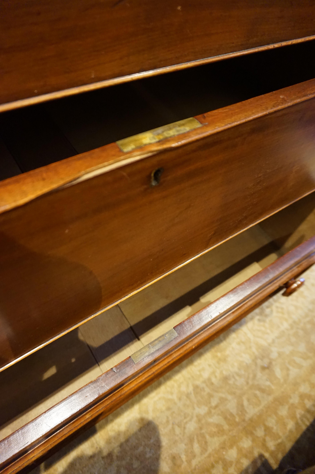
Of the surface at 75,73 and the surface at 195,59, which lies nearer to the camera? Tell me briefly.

The surface at 75,73, it seems.

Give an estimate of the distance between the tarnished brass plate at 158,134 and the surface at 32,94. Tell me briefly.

Looks like 9.0 centimetres.

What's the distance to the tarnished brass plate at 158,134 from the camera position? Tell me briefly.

Roughly 26.1 centimetres.

